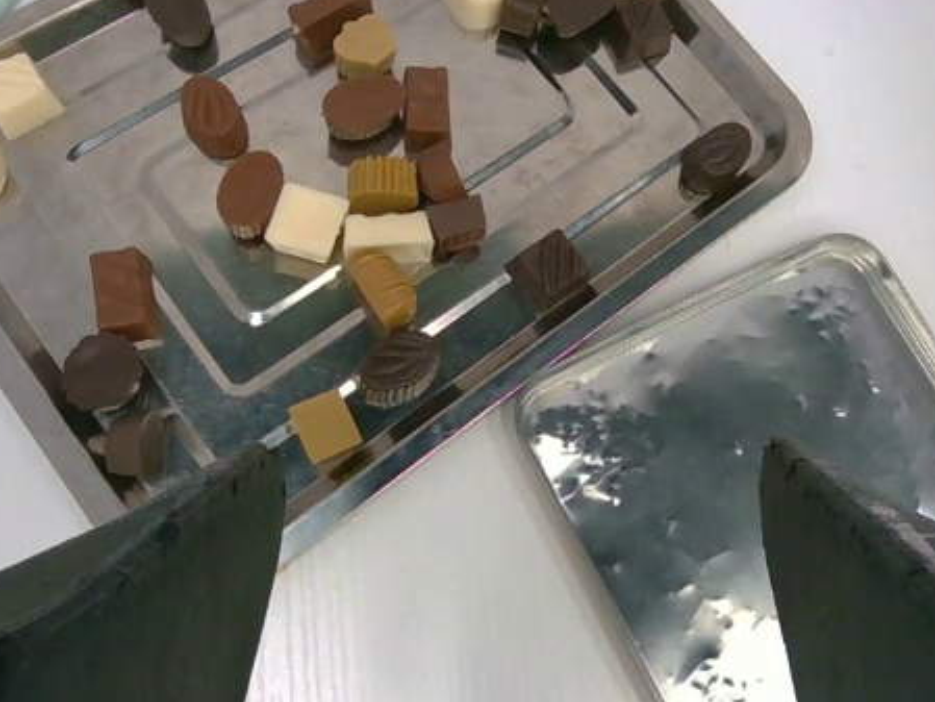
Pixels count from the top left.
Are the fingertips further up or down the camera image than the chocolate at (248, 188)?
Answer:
Down
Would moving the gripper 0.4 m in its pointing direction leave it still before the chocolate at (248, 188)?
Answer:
No
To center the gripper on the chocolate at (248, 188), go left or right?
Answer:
Left
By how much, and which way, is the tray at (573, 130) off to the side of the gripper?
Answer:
Right: 2 cm
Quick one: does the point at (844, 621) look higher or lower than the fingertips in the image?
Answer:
Lower
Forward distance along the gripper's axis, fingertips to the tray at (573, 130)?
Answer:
Around 25 cm
